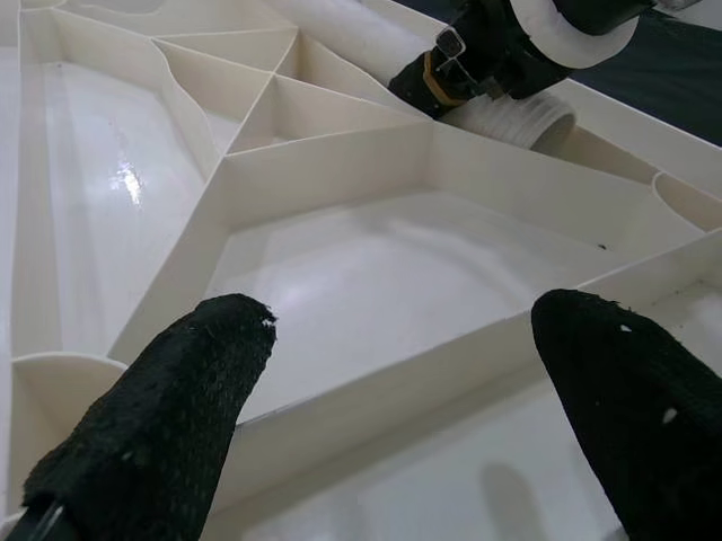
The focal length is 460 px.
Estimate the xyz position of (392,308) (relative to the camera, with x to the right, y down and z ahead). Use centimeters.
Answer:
(1.2, 1.5, 18.3)

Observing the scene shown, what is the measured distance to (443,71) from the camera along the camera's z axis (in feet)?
0.743

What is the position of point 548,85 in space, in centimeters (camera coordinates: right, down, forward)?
(8.9, -8.9, 21.8)

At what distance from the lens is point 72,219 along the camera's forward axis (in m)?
0.198

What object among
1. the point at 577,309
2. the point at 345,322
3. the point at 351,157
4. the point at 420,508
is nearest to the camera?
the point at 577,309

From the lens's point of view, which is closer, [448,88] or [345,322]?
[345,322]

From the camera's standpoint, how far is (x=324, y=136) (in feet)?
0.706

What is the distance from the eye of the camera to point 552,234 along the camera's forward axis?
23.2 cm

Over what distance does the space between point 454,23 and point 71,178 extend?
194mm

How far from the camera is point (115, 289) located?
0.571ft

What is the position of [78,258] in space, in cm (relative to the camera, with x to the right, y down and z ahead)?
(-11.3, -0.5, 18.3)

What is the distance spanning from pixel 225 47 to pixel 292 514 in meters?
0.287

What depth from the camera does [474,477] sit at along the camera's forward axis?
13.2cm

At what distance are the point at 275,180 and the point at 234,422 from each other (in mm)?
149

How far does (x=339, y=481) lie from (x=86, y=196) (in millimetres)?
172

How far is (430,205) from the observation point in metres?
0.242

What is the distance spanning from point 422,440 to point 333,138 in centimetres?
14.2

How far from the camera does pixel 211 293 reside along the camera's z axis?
180 millimetres

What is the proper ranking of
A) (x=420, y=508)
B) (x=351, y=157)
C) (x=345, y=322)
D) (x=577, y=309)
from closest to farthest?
(x=577, y=309) → (x=420, y=508) → (x=345, y=322) → (x=351, y=157)

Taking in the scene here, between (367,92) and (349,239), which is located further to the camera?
(367,92)

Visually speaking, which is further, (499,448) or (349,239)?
(349,239)

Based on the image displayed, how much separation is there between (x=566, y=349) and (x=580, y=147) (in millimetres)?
202

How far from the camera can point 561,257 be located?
218 millimetres
